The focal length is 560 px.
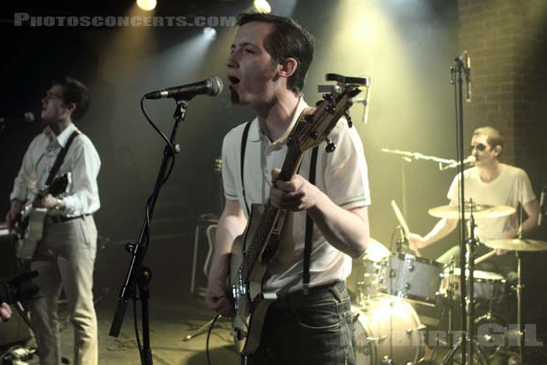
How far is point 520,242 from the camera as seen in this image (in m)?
4.14

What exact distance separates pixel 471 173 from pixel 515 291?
1100 millimetres

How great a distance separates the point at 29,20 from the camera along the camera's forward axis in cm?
611

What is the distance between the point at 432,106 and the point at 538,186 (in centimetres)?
126

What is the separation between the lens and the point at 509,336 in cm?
448

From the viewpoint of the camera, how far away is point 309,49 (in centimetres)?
219

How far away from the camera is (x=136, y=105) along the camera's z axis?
7.09 metres

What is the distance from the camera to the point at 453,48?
549cm

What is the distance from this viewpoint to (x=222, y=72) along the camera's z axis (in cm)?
706

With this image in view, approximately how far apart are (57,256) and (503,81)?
4.11 meters

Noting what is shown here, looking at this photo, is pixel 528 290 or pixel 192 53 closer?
pixel 528 290

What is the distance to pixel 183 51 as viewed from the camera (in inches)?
277

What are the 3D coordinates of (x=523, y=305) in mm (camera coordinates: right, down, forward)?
(2288, 1123, 5109)

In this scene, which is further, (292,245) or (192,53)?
(192,53)

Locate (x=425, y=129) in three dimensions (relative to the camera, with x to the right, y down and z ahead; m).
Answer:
(1.54, -0.54, 5.67)

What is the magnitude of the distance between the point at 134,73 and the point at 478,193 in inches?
169

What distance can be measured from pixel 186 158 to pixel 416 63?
3.38 metres

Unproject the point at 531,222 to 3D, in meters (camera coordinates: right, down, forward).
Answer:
(2.25, 0.35, 4.86)

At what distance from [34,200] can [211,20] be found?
3.58 metres

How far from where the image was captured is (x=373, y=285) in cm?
458

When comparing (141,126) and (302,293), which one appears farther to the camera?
(141,126)

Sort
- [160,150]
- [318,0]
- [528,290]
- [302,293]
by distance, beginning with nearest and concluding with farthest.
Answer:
1. [302,293]
2. [528,290]
3. [318,0]
4. [160,150]

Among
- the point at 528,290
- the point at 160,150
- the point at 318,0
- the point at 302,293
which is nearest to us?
the point at 302,293
